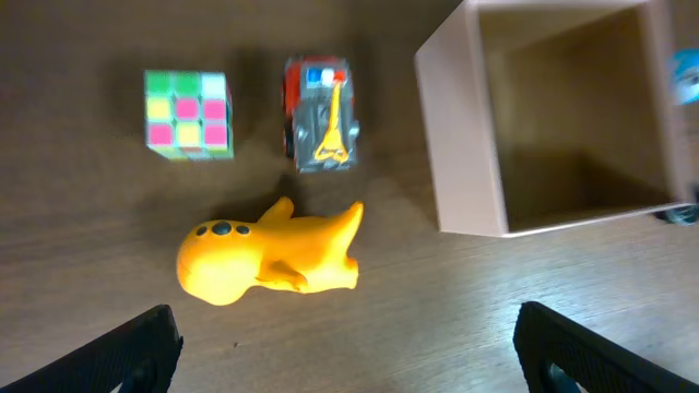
the toy car width (real):
5.6 centimeters
distance camera to the coloured cube:
26.3 centimeters
est. length of the toy car:
9.0 centimeters
the yellow toy at [268, 257]–the toy car at [320, 129] distance:
10.3 centimeters
depth to the yellow toy:
26.2 centimeters
